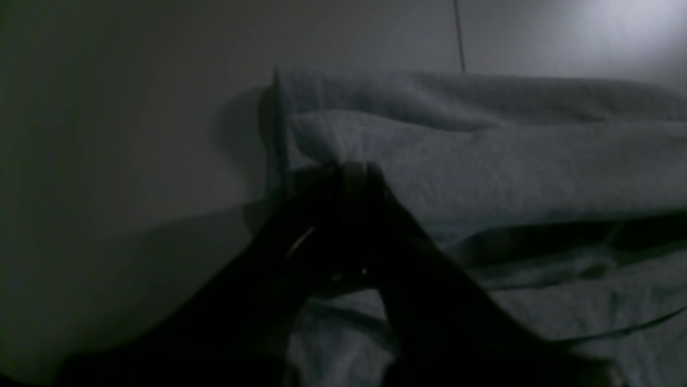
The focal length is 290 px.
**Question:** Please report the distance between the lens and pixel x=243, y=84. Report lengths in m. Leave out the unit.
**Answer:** 0.158

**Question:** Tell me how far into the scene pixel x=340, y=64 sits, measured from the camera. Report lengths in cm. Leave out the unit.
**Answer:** 16.6

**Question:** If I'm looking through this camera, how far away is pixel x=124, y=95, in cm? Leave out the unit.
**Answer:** 14.8

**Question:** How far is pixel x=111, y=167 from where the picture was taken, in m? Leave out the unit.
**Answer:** 0.144

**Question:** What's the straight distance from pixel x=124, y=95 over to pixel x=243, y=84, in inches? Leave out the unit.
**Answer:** 2.3

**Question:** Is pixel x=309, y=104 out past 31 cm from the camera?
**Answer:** No.

